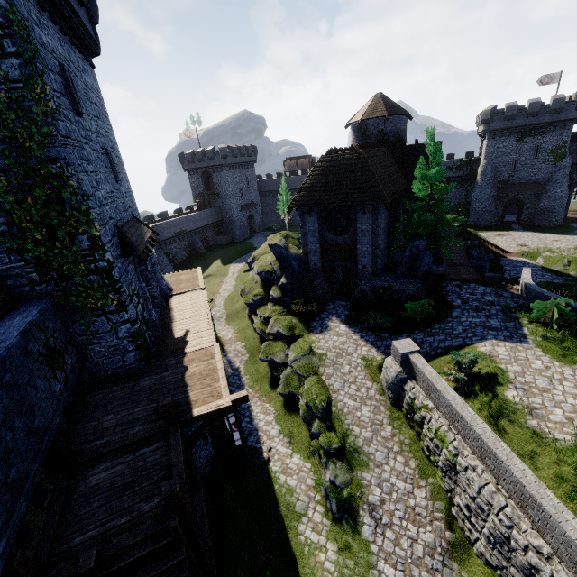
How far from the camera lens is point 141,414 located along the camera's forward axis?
32.7 ft

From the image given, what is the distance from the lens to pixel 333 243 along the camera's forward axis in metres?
21.5

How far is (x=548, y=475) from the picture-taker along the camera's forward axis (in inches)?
342

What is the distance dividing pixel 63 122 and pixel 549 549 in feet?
61.9

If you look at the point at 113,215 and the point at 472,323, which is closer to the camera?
the point at 113,215

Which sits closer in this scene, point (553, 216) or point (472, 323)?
point (472, 323)

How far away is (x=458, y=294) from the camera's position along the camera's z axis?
18453 mm

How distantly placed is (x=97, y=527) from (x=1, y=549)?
194 centimetres

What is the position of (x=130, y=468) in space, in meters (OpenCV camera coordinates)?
(-4.51, 5.12, 8.22)

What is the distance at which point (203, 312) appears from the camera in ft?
55.7

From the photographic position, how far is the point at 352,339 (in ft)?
61.3

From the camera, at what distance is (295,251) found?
23.6 m

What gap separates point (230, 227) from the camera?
57.7m

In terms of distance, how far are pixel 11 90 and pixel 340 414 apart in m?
17.2

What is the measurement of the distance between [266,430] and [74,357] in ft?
32.6

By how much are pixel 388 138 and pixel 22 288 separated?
29.8 metres

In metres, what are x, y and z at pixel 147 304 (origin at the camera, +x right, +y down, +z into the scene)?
(-7.13, 0.80, 14.57)

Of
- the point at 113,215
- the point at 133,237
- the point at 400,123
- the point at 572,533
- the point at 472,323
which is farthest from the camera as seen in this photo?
the point at 400,123

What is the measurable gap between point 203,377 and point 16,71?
1102 centimetres

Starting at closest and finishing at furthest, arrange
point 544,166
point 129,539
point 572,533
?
point 129,539 < point 572,533 < point 544,166

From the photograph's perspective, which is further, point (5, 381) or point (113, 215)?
point (113, 215)

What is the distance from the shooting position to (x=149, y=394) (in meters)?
10.9

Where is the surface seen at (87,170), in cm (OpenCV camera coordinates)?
(-735, -429, 1052)
